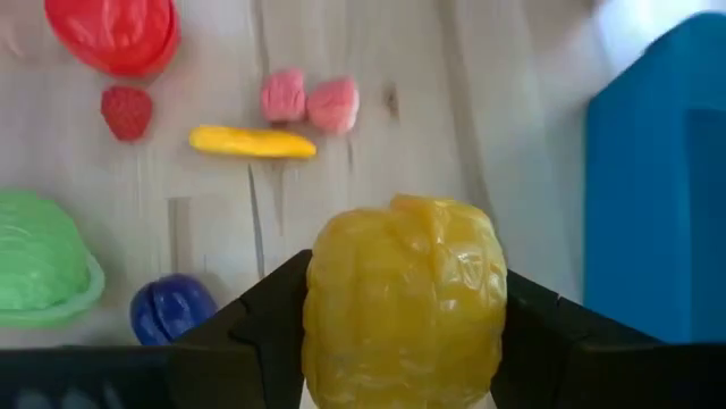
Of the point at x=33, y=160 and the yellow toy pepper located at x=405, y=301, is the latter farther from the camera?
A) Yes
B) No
B) No
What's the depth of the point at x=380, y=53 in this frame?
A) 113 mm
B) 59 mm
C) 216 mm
C) 216 mm
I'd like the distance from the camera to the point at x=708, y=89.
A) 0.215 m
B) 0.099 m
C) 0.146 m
A) 0.215 m
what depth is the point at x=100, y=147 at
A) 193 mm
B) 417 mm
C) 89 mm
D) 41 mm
A) 193 mm
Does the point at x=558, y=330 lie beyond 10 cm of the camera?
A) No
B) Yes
A) No
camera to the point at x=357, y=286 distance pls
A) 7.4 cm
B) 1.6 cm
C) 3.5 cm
A) 7.4 cm
